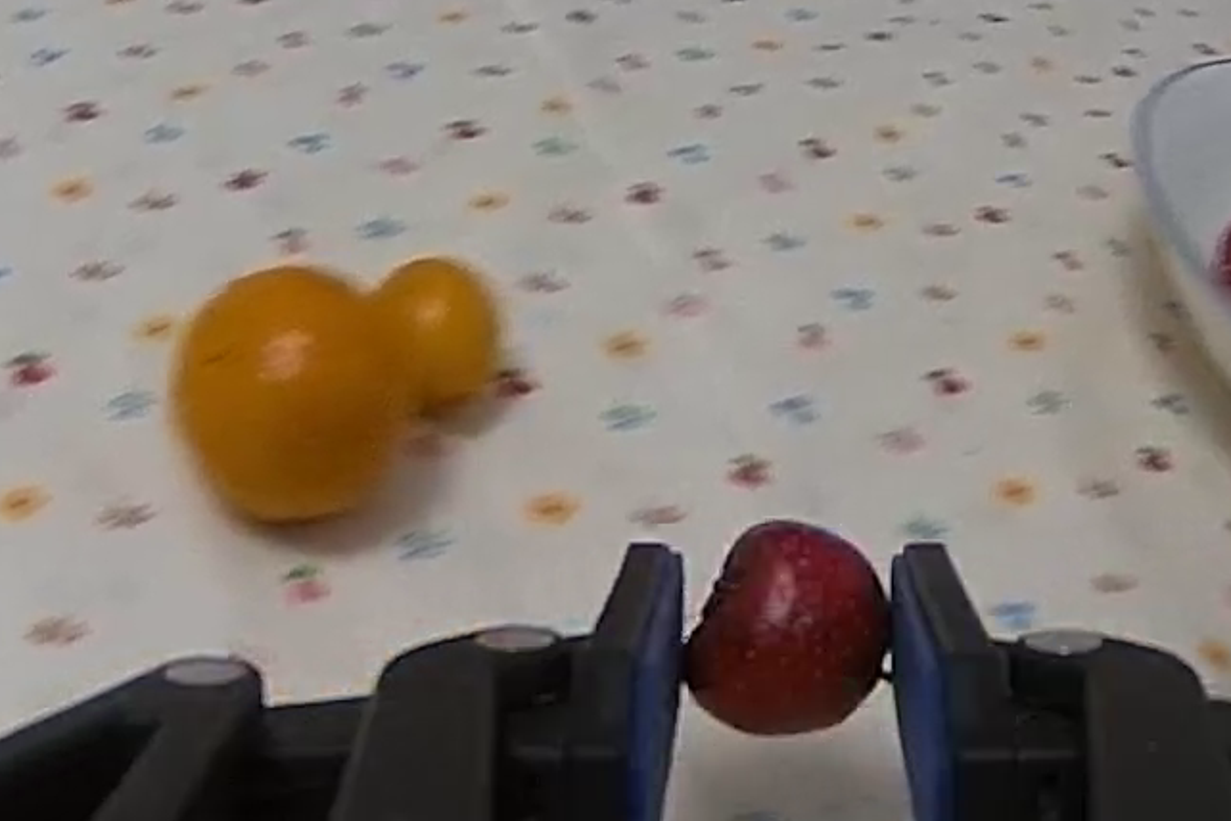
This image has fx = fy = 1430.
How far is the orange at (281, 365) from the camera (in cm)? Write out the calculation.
Real size ≈ 3.8 cm
Edge pixels: (240, 281), (352, 506)
Size in pixels = √((352 - 240)² + (506 - 281)²) = 251 px
Depth = focal length · real size / size in pixels = 1430 · 3.8 / 251 = 21.6 cm
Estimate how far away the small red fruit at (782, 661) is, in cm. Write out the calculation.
Real size ≈ 2.2 cm
Edge pixels: (752, 732), (837, 537)
Size in pixels = √((837 - 752)² + (732 - 537)²) = 213 px
Depth = focal length · real size / size in pixels = 1430 · 2.2 / 213 = 14.8 cm
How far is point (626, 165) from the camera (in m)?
0.325
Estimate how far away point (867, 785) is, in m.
0.200
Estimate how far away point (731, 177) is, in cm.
33.3
